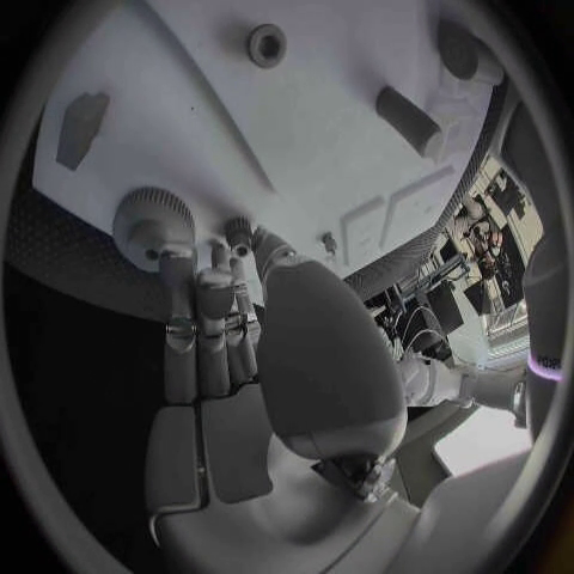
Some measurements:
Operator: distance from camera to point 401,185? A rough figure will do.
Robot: 5 in.
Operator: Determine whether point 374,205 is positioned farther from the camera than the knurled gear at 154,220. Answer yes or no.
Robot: Yes.
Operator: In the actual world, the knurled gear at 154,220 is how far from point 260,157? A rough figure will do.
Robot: 3 in.
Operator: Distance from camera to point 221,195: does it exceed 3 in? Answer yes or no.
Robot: Yes.
